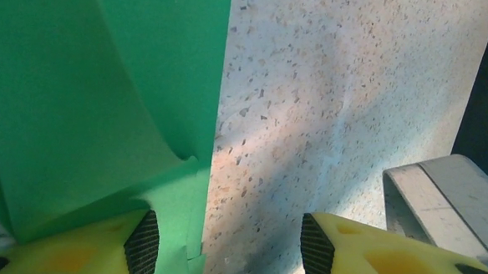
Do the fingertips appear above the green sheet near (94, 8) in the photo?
no
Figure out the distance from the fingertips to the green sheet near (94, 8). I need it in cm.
6.7 cm
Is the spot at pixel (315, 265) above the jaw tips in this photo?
no
